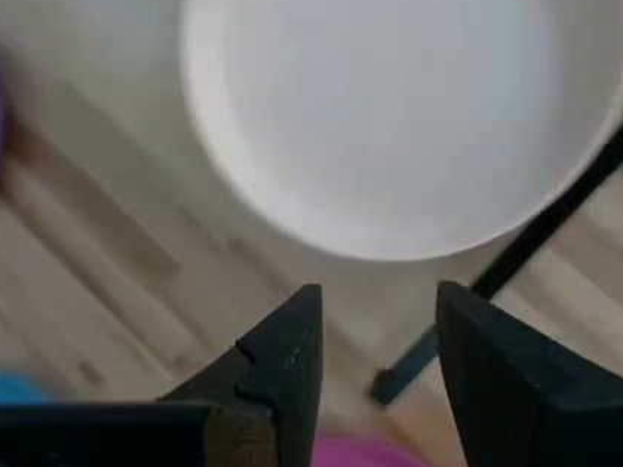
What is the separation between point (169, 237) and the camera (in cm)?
44.9

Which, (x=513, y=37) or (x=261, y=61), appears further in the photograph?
(x=261, y=61)

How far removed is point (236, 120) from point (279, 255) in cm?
20.7

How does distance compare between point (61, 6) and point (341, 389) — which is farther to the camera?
point (61, 6)

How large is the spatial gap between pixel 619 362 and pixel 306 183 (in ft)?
0.957

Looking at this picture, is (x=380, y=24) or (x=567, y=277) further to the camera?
(x=567, y=277)

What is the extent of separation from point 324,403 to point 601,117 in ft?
1.071

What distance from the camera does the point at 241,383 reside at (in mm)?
63

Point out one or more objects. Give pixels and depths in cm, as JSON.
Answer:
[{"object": "plate", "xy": [408, 95], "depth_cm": 22.0}]

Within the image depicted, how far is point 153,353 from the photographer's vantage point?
46.6cm

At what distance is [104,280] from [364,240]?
345 mm

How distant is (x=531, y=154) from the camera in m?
0.201

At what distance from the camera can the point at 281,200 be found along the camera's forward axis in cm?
22.2

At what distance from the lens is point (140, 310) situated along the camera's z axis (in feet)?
1.526

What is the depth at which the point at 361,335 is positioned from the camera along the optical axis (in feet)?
0.830

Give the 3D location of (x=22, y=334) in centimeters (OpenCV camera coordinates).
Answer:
(-29.6, 10.3, 50.7)

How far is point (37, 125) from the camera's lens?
1.569 feet

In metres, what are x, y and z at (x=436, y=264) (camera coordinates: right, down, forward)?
(0.063, 0.015, 0.237)
